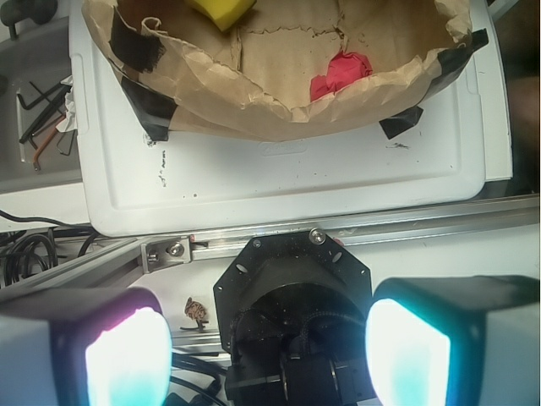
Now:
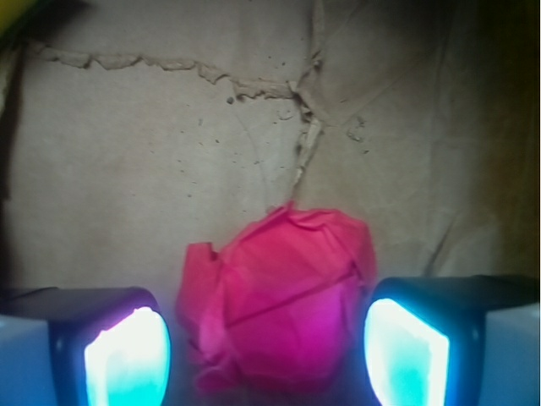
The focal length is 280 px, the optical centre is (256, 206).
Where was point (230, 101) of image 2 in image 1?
[313, 36]
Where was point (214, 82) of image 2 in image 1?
[306, 31]
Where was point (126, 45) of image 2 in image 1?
[273, 24]
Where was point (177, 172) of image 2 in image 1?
[298, 64]
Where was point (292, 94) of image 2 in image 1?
[335, 29]
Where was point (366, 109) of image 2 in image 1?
[364, 29]
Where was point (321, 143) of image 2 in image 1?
[349, 45]
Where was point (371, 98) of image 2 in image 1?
[365, 25]
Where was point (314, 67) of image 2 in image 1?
[341, 17]
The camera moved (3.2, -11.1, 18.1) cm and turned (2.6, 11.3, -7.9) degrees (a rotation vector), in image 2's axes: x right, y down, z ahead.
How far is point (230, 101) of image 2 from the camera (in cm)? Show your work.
Match in image 1: (313, 36)
Lens distortion: too large to triangulate
Depth ≈ 9.7 cm
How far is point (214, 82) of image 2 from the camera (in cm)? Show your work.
Match in image 1: (306, 31)
Lens distortion: too large to triangulate
Depth ≈ 9.6 cm
